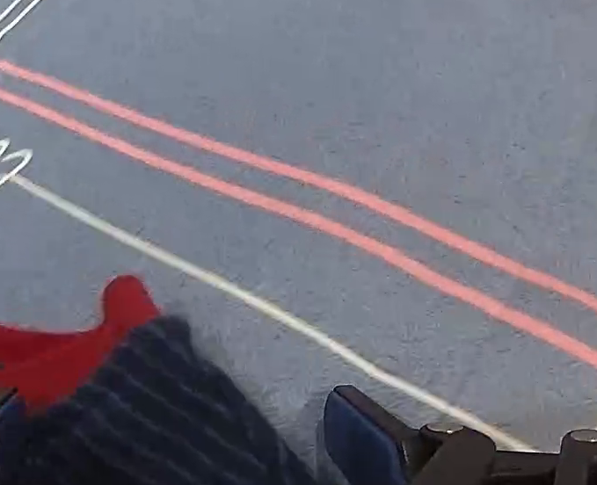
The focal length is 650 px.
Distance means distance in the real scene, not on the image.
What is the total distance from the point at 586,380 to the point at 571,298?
2.3 centimetres

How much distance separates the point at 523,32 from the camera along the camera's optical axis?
0.706ft

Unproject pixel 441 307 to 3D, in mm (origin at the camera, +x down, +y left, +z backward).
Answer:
(16, -37, -164)

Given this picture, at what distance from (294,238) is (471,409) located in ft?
0.23

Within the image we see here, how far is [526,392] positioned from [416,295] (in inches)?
1.51

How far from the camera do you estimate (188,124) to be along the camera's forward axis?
0.21 meters

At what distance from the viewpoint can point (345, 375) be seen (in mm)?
158

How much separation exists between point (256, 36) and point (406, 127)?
2.74 inches

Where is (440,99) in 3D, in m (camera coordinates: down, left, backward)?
(-0.045, -0.046, -0.203)

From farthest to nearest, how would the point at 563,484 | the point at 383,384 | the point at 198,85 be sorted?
the point at 198,85 > the point at 383,384 > the point at 563,484

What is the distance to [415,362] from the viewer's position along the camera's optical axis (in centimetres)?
15.7

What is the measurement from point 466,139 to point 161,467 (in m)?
0.13

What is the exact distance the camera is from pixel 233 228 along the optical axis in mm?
189

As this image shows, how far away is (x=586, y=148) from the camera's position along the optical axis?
18.5cm

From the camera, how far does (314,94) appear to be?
21.2cm

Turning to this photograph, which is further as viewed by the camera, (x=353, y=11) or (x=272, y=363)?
(x=353, y=11)

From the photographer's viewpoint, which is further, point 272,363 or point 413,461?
point 272,363

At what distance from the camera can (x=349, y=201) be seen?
18.7 cm

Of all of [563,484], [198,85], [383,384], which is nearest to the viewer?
[563,484]

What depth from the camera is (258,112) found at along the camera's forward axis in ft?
0.69

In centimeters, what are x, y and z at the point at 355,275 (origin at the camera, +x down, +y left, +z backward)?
(0.9, -1.5, -17.4)

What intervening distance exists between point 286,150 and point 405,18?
7.1 cm
